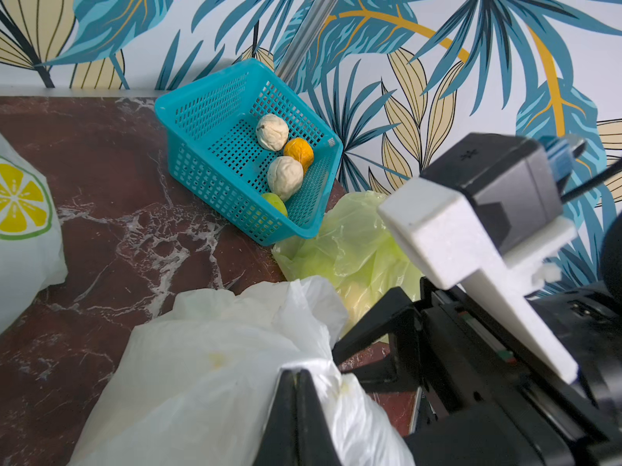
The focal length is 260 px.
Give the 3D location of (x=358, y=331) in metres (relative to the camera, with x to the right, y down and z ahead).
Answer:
(0.028, 0.055, 0.159)

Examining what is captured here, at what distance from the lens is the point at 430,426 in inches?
4.22

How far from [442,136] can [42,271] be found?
0.725m

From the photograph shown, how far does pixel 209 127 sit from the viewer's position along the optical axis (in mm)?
471

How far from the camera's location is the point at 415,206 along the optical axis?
9.1 centimetres

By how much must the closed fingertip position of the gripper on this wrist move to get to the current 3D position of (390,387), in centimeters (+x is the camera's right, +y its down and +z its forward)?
(5.7, 4.3, 7.7)

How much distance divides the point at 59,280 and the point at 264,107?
1.634 ft

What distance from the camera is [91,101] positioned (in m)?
0.368

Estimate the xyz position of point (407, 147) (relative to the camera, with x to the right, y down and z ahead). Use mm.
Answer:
(241, -202, 677)

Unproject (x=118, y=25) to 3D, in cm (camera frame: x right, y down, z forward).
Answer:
(-28.5, -28.8, 36.7)

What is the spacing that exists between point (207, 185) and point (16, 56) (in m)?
0.275

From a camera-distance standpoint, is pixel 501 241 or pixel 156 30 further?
pixel 156 30

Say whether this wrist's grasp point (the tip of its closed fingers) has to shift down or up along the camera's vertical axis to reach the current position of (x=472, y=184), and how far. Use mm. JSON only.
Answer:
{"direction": "up", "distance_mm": 64}

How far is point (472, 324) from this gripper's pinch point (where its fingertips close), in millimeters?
97

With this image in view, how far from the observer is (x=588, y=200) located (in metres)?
0.562

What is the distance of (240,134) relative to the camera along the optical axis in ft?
1.830

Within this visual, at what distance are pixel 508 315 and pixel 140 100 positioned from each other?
0.548m

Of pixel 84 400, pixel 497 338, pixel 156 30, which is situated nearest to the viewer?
pixel 497 338

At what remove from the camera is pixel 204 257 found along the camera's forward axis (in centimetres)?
36.5

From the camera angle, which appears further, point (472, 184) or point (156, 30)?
point (156, 30)

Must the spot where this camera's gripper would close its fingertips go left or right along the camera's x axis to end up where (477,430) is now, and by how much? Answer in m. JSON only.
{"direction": "right", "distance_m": 0.066}

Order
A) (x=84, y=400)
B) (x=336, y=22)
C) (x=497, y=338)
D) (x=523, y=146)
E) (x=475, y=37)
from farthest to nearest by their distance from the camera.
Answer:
(x=336, y=22), (x=475, y=37), (x=84, y=400), (x=497, y=338), (x=523, y=146)

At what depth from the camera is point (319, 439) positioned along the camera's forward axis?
6.5cm

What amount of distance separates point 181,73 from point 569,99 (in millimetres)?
748

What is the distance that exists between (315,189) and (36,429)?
435mm

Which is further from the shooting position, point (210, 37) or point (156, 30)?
point (210, 37)

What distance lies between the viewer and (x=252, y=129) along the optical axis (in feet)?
1.962
